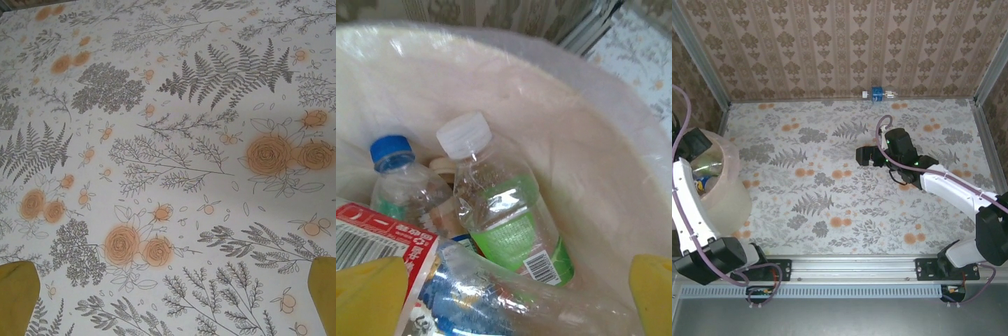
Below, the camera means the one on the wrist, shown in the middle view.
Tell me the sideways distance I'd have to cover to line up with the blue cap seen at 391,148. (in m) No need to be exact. left 0.09 m
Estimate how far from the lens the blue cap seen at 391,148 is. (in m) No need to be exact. 0.21 m
